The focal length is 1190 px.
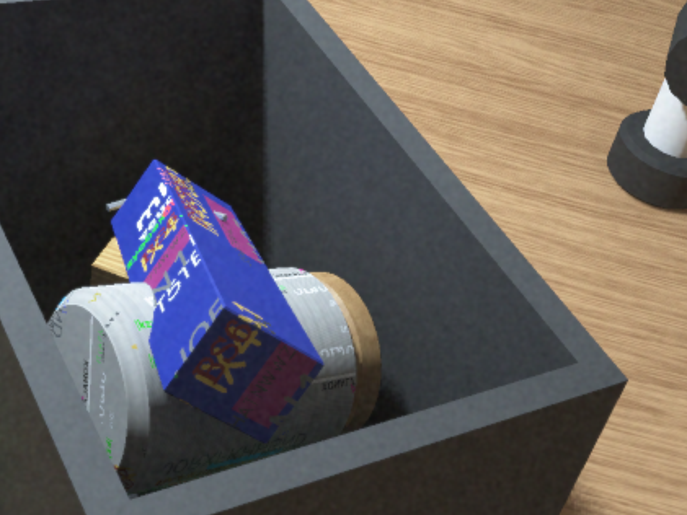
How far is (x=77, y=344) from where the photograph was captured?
18.77 inches

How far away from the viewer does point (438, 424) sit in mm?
398

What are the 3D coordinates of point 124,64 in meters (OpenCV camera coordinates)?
(-0.108, -0.095, 0.592)

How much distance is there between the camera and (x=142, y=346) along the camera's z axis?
0.454 m

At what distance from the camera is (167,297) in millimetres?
465

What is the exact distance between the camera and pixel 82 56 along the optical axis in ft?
1.893

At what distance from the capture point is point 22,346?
0.391 metres

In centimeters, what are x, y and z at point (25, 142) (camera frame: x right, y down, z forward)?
(-15.8, -5.7, 59.5)

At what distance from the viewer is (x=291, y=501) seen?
0.373 m

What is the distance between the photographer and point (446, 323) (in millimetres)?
509

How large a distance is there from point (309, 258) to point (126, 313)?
0.168 metres

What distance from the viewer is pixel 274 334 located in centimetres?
42.5

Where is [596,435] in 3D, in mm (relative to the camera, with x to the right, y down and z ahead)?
(97, 68, 450)

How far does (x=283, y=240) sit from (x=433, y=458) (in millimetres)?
260
